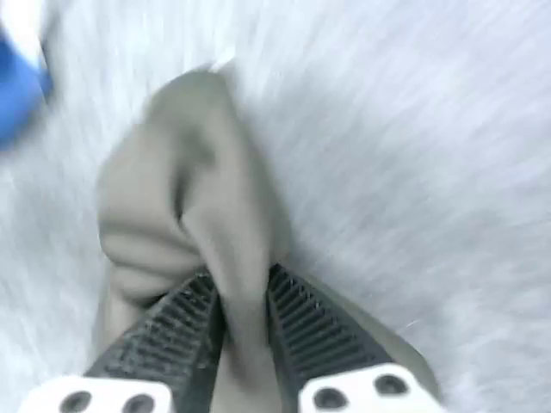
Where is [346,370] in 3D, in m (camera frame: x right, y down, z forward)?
(0.016, 0.036, 0.083)

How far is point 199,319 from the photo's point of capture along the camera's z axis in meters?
0.101

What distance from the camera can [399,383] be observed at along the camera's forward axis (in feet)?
0.258

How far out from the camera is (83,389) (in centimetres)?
7.4

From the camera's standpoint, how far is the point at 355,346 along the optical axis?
90 mm

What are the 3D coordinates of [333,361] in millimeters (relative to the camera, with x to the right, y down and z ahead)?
(14, 36, 87)

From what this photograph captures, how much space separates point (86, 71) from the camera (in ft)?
0.771

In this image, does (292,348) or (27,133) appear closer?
(292,348)

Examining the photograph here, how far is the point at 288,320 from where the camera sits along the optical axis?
0.330 feet

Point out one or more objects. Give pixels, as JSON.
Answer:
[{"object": "olive shirt", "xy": [173, 198]}]

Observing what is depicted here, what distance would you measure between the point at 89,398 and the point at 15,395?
25.5 cm

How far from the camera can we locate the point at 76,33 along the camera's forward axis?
233 mm

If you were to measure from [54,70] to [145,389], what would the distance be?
22.4cm

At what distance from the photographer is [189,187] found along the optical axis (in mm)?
140

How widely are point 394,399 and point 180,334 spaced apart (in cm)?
5.0

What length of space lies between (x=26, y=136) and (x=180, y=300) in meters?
0.200
